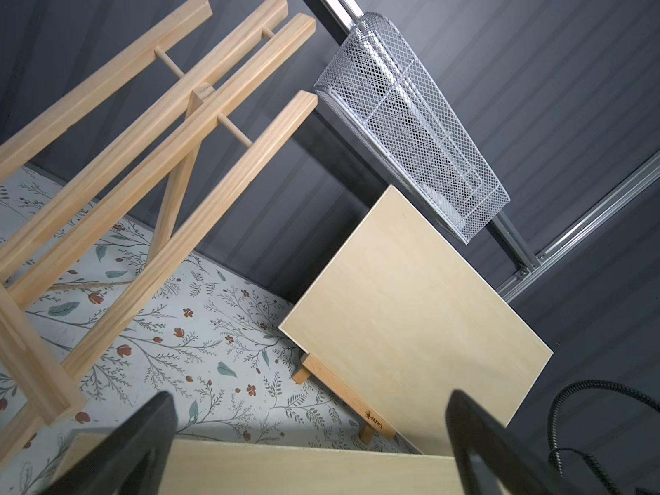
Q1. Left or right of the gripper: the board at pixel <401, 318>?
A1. right

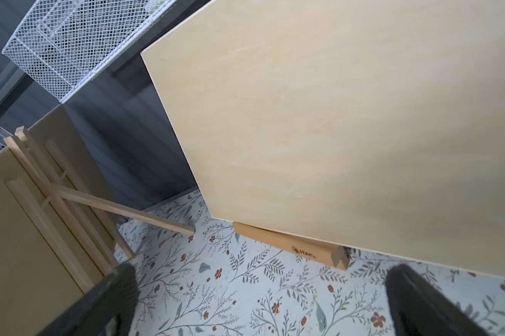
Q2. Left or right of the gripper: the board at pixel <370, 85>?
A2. right

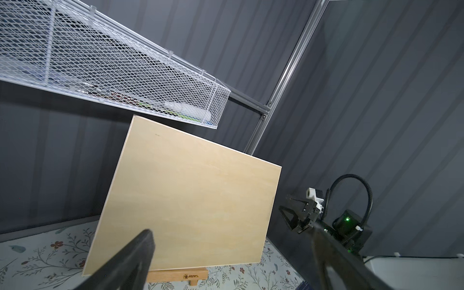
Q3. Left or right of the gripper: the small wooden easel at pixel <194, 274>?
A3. left

